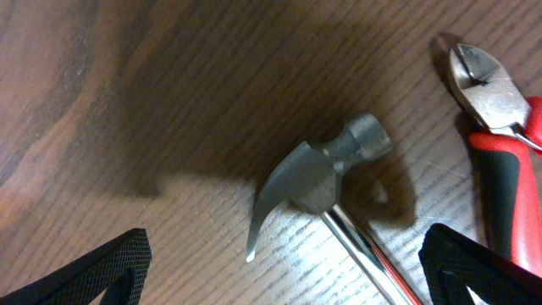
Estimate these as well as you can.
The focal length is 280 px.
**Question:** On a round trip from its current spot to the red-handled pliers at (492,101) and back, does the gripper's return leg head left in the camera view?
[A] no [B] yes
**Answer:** B

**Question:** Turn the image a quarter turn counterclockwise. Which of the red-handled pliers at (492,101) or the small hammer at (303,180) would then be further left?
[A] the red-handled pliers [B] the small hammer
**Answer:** A

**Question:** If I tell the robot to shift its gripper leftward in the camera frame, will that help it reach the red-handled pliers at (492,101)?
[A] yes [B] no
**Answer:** B

